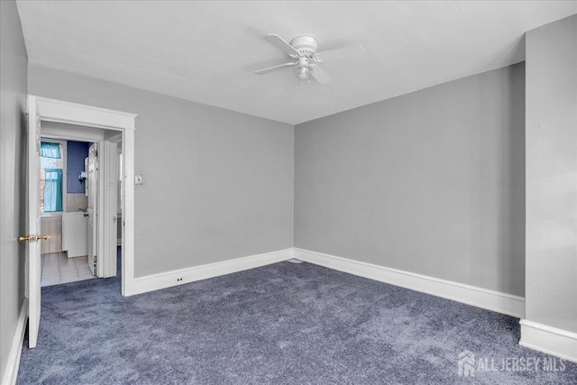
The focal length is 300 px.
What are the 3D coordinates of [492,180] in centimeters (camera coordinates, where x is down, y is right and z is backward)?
(-12, 215, -314)

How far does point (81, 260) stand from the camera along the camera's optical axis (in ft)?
17.9

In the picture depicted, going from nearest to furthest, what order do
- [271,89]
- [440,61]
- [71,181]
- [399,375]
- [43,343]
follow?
[399,375] < [43,343] < [440,61] < [271,89] < [71,181]

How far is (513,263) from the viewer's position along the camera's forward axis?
2.98 metres

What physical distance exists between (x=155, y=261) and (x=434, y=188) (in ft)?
11.8

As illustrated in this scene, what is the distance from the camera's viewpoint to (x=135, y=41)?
8.42 feet

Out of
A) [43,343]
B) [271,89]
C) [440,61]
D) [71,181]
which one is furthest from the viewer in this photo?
[71,181]

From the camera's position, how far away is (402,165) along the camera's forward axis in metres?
3.94

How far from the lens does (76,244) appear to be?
5.64 meters

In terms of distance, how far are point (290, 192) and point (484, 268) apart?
3158 millimetres

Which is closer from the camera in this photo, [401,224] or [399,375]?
[399,375]

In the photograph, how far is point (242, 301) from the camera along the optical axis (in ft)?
11.1

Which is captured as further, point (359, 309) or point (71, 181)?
point (71, 181)

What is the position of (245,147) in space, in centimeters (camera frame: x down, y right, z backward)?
(-72, -69, -477)

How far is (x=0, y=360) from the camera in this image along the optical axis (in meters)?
1.63

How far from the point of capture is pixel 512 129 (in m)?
2.99

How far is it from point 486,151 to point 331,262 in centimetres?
268

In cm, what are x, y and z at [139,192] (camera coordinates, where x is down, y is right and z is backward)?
(0, -184, -368)

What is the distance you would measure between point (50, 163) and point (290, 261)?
5496 mm

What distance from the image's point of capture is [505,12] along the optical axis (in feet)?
7.09

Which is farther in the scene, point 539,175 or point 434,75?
point 434,75

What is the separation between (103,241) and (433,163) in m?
4.63

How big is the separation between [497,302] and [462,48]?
100 inches
